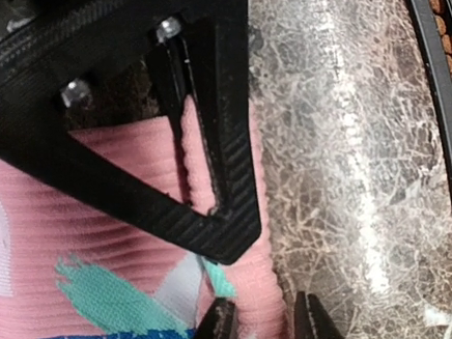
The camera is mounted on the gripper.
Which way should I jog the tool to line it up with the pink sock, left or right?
left
